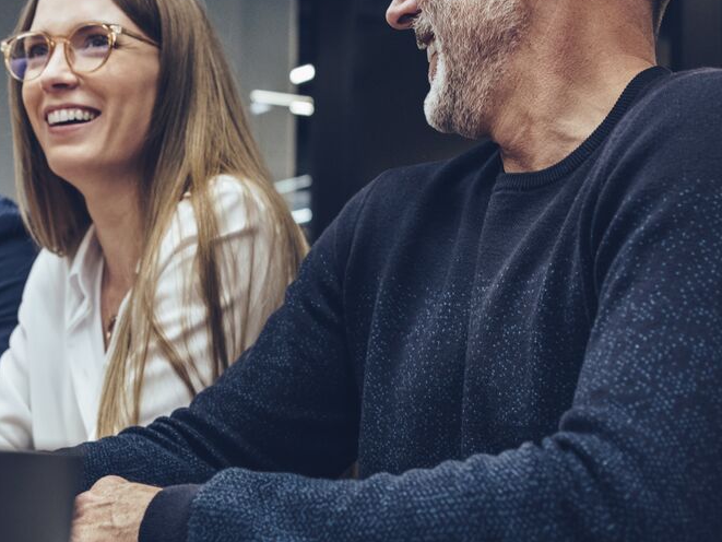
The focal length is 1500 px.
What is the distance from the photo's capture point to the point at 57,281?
215 cm

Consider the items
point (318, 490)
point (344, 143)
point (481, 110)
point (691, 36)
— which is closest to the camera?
point (318, 490)

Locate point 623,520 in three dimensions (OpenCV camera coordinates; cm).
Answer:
(15, 14, 87)

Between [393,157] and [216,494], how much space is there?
338 centimetres

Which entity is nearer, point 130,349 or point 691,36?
point 130,349

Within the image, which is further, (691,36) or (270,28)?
(270,28)

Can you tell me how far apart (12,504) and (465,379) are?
0.89m

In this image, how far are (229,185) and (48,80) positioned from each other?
13.3 inches

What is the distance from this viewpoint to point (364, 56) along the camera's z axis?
4415 mm

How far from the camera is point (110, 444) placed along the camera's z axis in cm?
137

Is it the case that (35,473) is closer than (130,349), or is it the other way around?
(35,473)

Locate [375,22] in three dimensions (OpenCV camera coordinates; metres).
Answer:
(0.04, -0.72, 4.41)

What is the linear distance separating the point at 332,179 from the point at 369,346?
117 inches

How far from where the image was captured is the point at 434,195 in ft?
5.03

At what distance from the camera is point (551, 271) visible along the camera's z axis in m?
1.26

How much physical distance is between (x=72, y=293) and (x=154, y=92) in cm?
31

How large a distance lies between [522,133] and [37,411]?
913mm

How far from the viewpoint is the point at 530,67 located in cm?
150

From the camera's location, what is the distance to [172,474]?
1.35 metres

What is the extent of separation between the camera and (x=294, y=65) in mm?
4664

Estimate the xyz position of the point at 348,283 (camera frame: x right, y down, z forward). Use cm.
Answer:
(-1, 1, 154)

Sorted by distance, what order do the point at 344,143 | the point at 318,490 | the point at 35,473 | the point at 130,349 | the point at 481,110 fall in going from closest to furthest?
the point at 35,473, the point at 318,490, the point at 481,110, the point at 130,349, the point at 344,143

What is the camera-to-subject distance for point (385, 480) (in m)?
0.93
